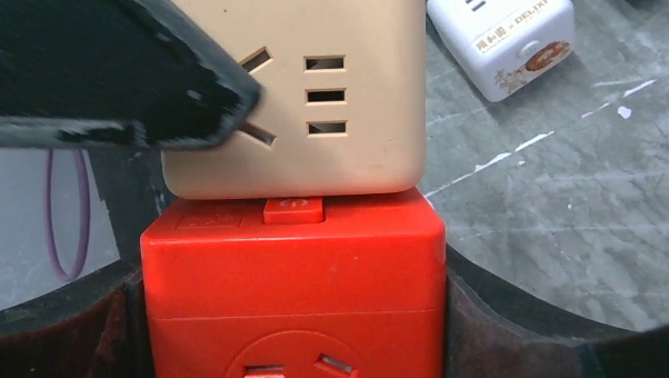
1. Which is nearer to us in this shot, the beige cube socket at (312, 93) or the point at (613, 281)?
The beige cube socket at (312, 93) is the nearer one.
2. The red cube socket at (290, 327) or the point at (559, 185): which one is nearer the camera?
That's the red cube socket at (290, 327).
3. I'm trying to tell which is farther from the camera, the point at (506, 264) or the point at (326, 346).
The point at (506, 264) is further away.
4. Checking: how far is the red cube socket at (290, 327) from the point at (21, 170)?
About 510 millimetres apart.
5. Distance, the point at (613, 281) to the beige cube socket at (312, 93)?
~240 millimetres
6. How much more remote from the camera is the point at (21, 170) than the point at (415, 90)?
Approximately 394 millimetres.
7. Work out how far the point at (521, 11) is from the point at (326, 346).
It comes to 213 millimetres.
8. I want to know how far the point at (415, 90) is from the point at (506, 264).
221 millimetres
